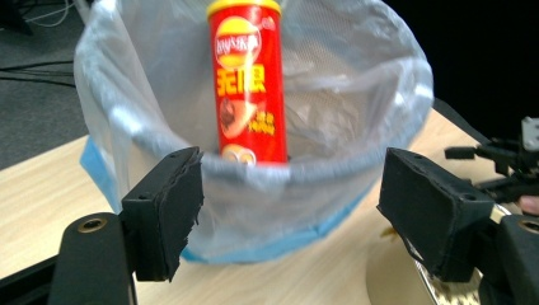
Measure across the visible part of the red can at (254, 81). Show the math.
Actual size ~ 5.9 cm
Edges: (215, 83), (281, 80)
Size in pixels = sqrt((281 - 215)**2 + (83 - 80)**2) = 66 px
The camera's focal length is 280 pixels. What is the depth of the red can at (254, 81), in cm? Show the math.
Distance = focal length * actual size / size in pixels = 280 * 5.9 / 66 = 25.0 cm
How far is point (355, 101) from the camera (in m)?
0.27
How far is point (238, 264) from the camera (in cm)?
36.1
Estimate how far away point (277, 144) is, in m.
0.25
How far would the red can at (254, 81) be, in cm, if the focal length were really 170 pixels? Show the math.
Distance = focal length * actual size / size in pixels = 170 * 5.9 / 66 = 15.2 cm
